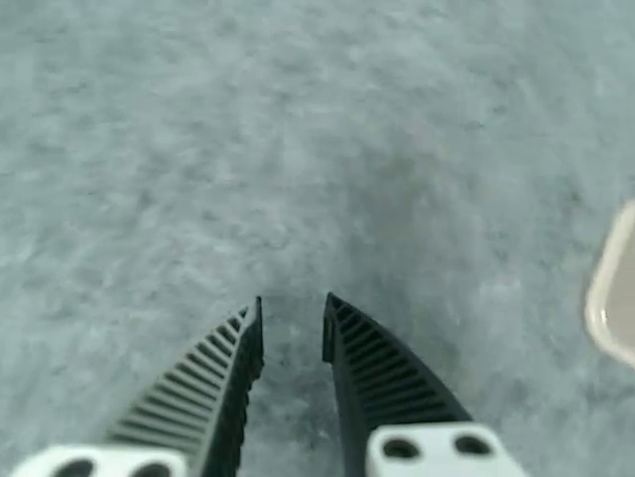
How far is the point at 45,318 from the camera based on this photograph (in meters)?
0.145

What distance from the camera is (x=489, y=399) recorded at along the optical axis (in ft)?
0.513

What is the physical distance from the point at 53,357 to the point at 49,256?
0.105ft

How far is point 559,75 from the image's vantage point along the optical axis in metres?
0.173

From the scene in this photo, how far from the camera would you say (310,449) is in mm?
148

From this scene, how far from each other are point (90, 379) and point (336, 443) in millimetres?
82

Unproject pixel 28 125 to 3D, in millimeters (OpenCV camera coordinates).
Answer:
(-93, -36, 151)

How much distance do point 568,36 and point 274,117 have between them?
0.119 metres

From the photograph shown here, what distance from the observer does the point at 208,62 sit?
160 millimetres

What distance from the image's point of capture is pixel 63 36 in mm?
156

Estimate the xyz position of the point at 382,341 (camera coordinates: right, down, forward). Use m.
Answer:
(0.018, 0.025, 0.105)

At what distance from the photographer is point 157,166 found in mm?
154

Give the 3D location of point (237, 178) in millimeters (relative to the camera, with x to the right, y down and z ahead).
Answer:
(-24, -19, 156)

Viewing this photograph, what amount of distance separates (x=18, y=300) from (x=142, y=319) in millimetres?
39

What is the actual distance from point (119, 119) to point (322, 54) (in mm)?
75

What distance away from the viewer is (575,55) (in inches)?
6.87

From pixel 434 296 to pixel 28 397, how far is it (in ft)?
0.446

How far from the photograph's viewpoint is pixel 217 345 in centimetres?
10.4
